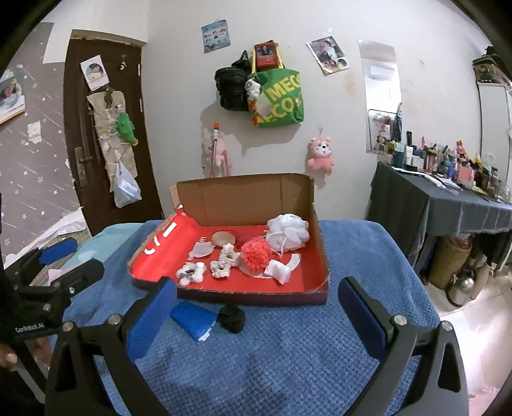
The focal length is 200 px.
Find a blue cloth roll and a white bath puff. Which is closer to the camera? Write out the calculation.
Blue cloth roll: at (192, 317), depth ≈ 26.7 cm
White bath puff: at (288, 232), depth ≈ 39.1 cm
Comparison: 26.7 < 39.1
Closer: blue cloth roll
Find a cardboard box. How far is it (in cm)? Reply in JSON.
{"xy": [243, 195], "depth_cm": 48.7}
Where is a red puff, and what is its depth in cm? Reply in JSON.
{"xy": [255, 256], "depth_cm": 34.3}
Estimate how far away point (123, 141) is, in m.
1.117
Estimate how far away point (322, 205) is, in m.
1.409
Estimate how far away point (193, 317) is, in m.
0.267
